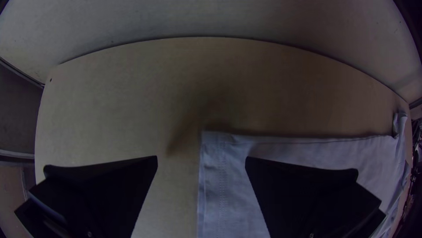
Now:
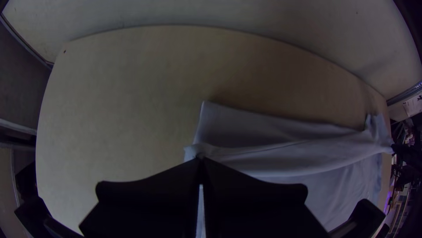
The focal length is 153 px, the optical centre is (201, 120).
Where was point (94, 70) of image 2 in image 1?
[78, 111]
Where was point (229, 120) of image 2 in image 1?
hidden
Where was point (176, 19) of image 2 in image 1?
[179, 26]
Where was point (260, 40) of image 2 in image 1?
[299, 54]
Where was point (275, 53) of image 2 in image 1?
[319, 73]
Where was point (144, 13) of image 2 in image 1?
[134, 23]
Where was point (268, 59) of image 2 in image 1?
[313, 84]
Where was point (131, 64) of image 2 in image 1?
[120, 104]
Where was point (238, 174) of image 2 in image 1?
on the gripper
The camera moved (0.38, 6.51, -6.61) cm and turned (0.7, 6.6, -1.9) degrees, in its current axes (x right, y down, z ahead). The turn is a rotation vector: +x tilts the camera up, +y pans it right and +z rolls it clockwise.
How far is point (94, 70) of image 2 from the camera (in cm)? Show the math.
Same point in image 1: (78, 111)
Lens distortion: too large to triangulate
Estimated depth ≈ 19.1 cm
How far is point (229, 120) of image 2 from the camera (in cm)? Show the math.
Same point in image 1: hidden, so can't triangulate
Estimated depth ≈ 18.4 cm
